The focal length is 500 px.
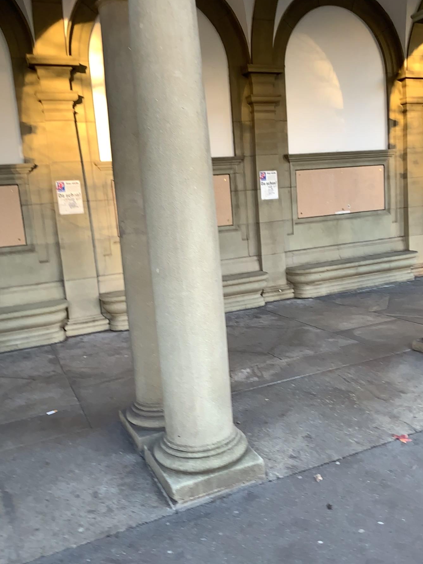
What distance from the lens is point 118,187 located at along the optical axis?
11.0 ft

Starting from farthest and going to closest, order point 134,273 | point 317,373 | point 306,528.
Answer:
point 317,373 → point 134,273 → point 306,528

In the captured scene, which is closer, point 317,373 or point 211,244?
point 211,244

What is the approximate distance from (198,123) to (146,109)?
0.28 m

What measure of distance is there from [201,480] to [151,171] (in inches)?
68.1

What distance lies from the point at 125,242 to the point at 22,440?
1643mm

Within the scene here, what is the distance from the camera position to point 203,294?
282 cm

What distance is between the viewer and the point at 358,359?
4.78 m

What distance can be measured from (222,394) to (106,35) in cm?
236

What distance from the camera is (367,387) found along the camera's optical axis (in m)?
4.11

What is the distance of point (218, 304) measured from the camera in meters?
2.92

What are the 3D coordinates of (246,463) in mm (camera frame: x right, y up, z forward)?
(205, -1061, 2948)

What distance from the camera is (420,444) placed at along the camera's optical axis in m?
3.17

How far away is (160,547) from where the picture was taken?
2439 mm

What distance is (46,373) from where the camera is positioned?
16.3 feet

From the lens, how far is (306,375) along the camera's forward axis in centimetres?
450

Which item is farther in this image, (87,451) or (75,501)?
(87,451)

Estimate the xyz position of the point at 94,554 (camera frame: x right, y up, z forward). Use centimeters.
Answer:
(-56, -130, 242)

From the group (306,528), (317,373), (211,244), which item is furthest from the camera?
(317,373)

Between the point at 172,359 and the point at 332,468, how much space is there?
1.17 meters

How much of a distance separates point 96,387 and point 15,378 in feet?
2.84

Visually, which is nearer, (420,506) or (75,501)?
(420,506)

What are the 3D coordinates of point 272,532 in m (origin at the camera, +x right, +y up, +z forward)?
(0.30, -1.23, 2.48)
